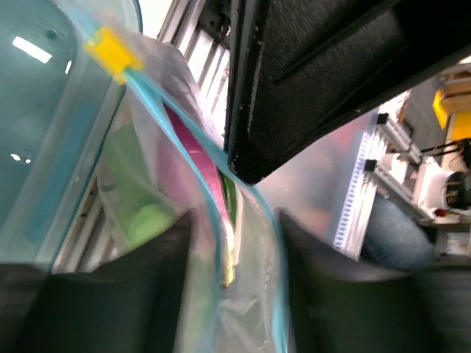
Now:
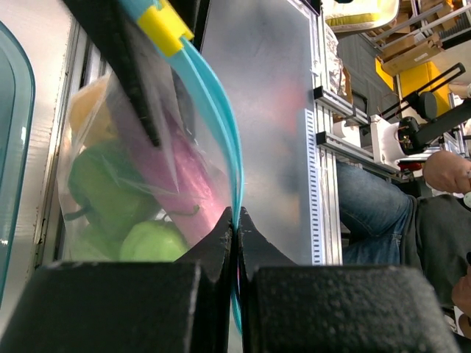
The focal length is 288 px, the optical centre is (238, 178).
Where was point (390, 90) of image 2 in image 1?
[440, 128]
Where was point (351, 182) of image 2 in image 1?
[383, 217]
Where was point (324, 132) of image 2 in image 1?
[374, 161]
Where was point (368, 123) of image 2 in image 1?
[418, 162]
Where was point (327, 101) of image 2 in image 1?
[387, 130]
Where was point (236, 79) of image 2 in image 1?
hidden
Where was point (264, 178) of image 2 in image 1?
[305, 190]
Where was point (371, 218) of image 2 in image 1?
[387, 255]
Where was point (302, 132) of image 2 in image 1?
[354, 154]
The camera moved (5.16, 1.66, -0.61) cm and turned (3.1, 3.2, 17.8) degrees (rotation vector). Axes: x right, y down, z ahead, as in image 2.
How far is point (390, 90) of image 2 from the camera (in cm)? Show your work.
In image 1: (440, 128)
Lens distortion: small
Corrected for the turn = (440, 128) rotated by (-3.1, -3.2, -17.8) degrees = (394, 91)
Shift in x = 394 - 390 = 4 px, too small to triangulate
Depth ≈ 359.7 cm
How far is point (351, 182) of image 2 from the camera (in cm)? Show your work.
In image 1: (383, 217)
Lens distortion: small
Corrected for the turn = (383, 217) rotated by (-3.1, -3.2, -17.8) degrees = (371, 189)
Shift in x = 371 - 351 = 20 px
Pixels from centre = 371 - 238 = 133 px
Depth = (focal length · move right - pixels from centre · move ahead) / shift = (288 · 5.16 - 133 · (-0.61)) / 20 = (1486.08 - (-81.13)) / 20 = 1567.21 / 20 = 78.4 cm
